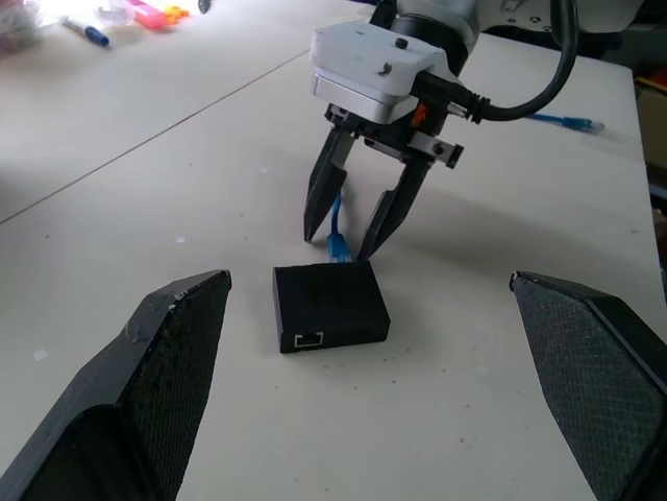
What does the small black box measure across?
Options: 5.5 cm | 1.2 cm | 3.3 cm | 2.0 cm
5.5 cm
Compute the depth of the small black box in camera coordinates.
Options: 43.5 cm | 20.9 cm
20.9 cm
